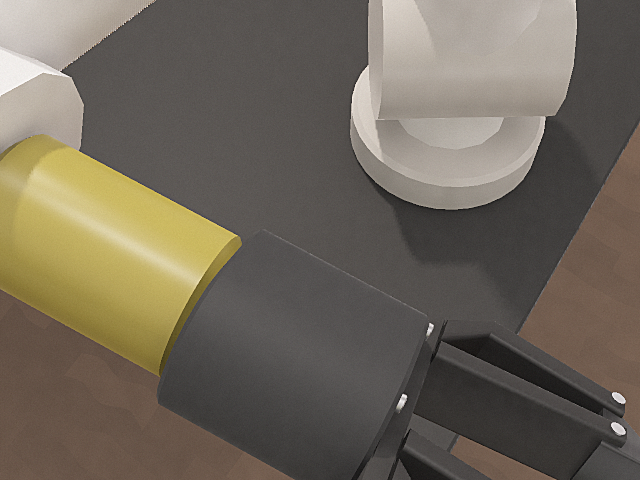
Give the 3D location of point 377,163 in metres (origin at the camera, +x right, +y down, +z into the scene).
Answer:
(0.039, -0.052, 0.585)

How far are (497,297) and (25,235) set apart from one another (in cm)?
39.2

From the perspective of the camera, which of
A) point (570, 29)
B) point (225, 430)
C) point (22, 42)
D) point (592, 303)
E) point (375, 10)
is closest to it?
point (225, 430)

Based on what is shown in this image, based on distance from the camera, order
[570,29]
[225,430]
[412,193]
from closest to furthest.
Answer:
[225,430] < [570,29] < [412,193]

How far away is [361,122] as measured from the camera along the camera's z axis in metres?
0.592

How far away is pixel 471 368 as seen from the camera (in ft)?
0.800

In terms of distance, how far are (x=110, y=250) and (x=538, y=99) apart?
0.364 metres

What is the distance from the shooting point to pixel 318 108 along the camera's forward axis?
0.643 metres

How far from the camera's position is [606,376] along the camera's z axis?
153.9cm

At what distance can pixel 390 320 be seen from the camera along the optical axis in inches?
9.01

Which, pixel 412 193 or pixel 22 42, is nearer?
pixel 22 42

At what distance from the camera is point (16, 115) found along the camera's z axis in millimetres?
229

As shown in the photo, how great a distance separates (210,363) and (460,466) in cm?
6.6

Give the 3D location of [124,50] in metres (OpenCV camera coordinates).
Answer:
(-0.152, -0.148, 0.671)

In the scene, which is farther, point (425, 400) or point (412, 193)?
point (412, 193)

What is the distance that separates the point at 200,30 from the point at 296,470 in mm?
526

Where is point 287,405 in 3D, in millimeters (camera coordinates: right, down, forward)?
(-8, 40, 208)

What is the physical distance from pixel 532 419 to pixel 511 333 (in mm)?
31

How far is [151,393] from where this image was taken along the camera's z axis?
1.513 metres

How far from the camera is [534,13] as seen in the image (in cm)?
48.8

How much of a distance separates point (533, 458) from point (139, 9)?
0.601 ft

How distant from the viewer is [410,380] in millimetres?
236

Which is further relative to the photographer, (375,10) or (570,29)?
(375,10)
